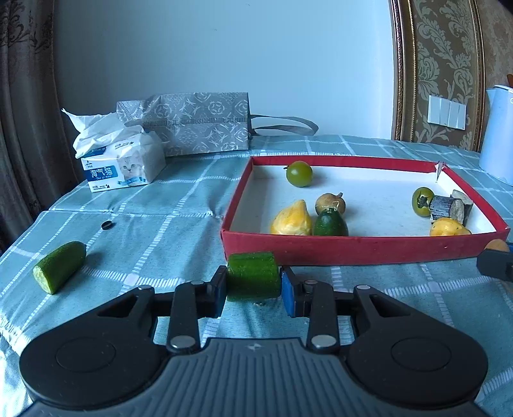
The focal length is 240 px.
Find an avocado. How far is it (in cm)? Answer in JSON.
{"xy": [330, 223], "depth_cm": 18.8}
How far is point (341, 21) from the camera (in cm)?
52.0
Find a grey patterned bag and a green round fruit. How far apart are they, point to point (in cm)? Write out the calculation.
Grey patterned bag: at (195, 122), depth ≈ 45.1 cm
Green round fruit: at (300, 174), depth ≈ 30.4 cm
Gap across the image ≈ 22.3 cm
Depth gap = 45.1 - 30.4 = 14.7 cm
Distance = sqrt(gap across the image^2 + depth gap^2) = sqrt(22.3^2 + 14.7^2) = 26.7 cm
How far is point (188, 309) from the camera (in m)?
0.08
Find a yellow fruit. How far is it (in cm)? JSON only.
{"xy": [292, 220], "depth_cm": 20.8}
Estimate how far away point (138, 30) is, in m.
0.57
